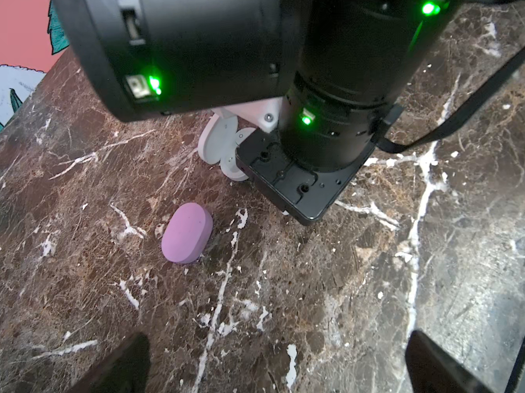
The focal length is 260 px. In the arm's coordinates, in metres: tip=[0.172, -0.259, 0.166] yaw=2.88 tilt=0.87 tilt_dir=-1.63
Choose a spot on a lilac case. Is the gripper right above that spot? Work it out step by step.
Lilac case: pixel (187, 234)
Going straight down, the gripper lands at: (314, 323)
Gap right in the picture ≈ -0.119 m
Gap up in the picture ≈ 0.078 m
Picture right, in the arm's axes = (cos(yaw), sin(yaw)) = (cos(2.88), sin(2.88)) = (-0.966, 0.259)
Picture up, in the arm's axes = (-sin(yaw), cos(yaw)) = (-0.259, -0.966)
Move = gap right × picture right + gap up × picture up = -0.119 × (-0.966, 0.259) + 0.078 × (-0.259, -0.966) = (0.095, -0.106) m
New position = tip + move = (0.172, -0.259) + (0.095, -0.106) = (0.267, -0.365) m
Length of the move = √(0.095² + (-0.106)²) = 0.142 m
Lined up (within 0.02 m)? 0.142 ≥ 0.02, so no
